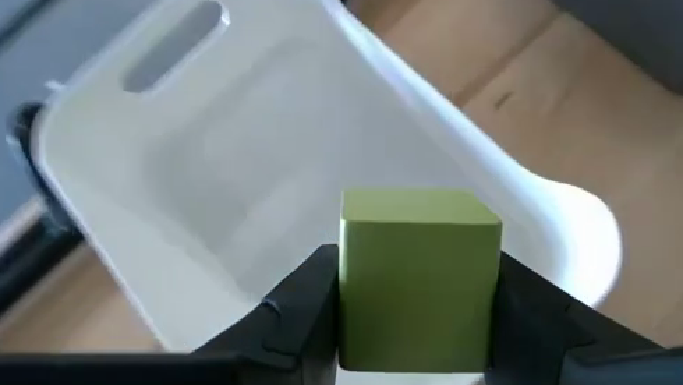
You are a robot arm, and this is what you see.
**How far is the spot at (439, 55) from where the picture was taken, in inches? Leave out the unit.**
9.7

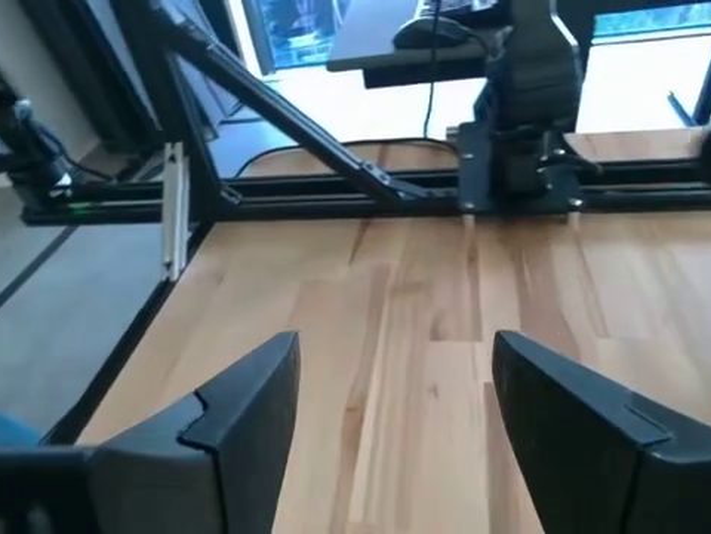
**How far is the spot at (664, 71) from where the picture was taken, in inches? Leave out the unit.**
104.1

